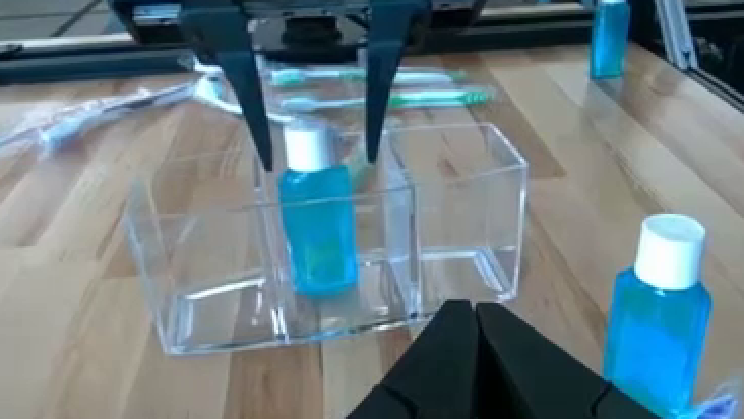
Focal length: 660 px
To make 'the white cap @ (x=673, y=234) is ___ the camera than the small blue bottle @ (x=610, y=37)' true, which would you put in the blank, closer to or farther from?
closer to

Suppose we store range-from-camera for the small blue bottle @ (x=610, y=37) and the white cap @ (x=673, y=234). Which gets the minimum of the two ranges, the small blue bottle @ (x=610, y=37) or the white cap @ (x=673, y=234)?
the white cap

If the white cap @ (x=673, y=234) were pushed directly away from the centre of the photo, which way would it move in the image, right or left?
right

